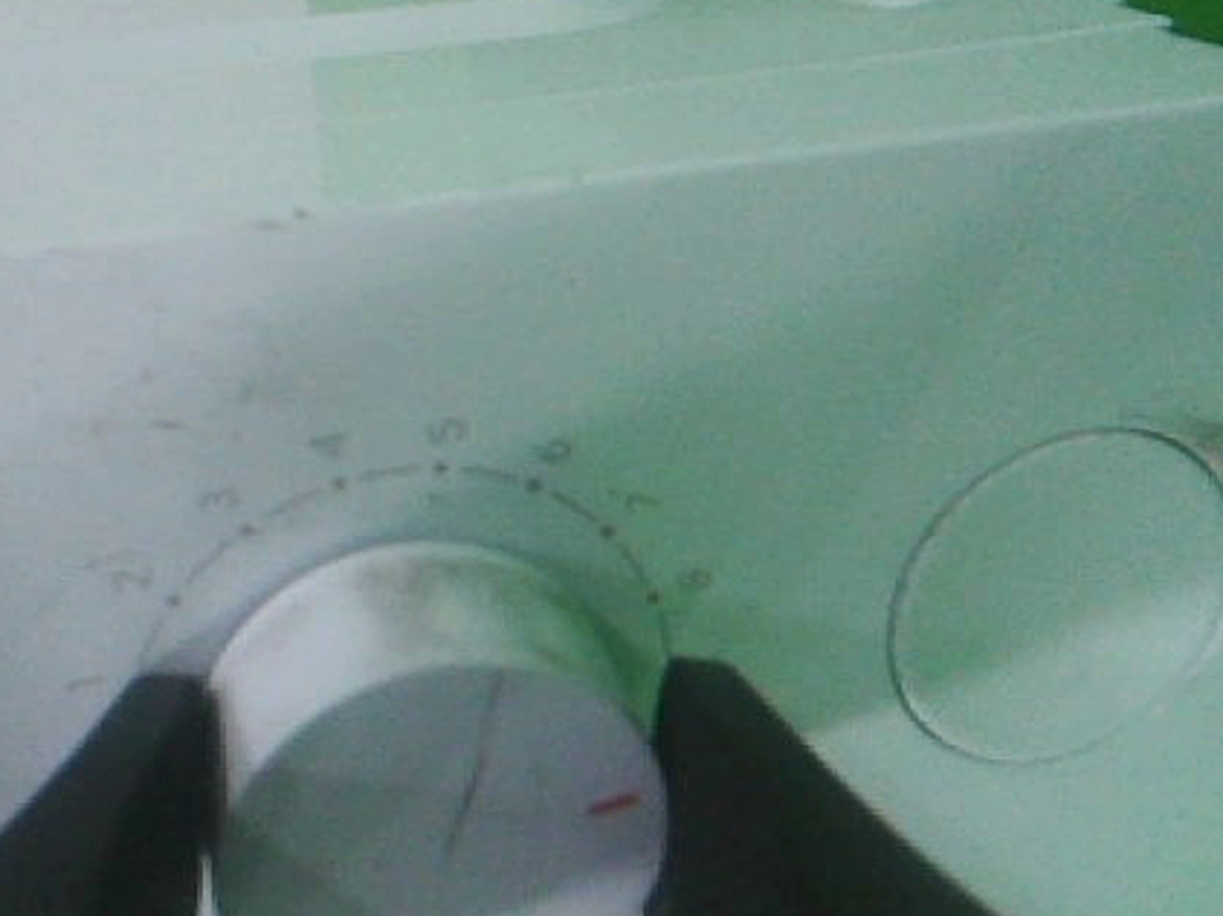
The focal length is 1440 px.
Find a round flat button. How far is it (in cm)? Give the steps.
Location: (1062, 592)
Endpoints: (915, 715), (1211, 468)
Apparent size = √((1211 − 915)² + (715 − 468)²) = 386 px
Actual size ≈ 3.5 cm
Distance = focal length × actual size / apparent size = 1440 × 3.5 / 386 = 13.1 cm
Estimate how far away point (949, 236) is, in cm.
12.0
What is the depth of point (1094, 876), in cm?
15.1
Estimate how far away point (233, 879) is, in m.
0.11
